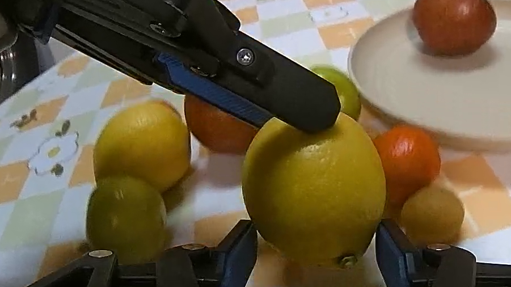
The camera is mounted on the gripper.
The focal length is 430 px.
- If the yellow lemon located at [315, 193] tows the small brown fruit located at [454, 19] behind it, which way is the pair heading in the image, right or left?
A: right
B: left
- B
- Were the photo reflected across its horizontal midline, where would the small brown fruit located at [454, 19] end up, right or left?
A: left
B: right
- B
- Lowering the maximum range of a depth filter until one of the yellow lemon or the small brown fruit located at [454, 19] is dropped, which goes first?
A: the small brown fruit
B: the yellow lemon
- A
- If you rotated this photo by 180 degrees, would the yellow lemon be the higher of the two, compared with the small brown fruit located at [454, 19]?
A: no
B: yes
- B
- If a photographer sorted just the yellow lemon and the small brown fruit located at [454, 19] into near and far layers, would the yellow lemon go in the background or the foreground?
A: the background
B: the foreground
- B
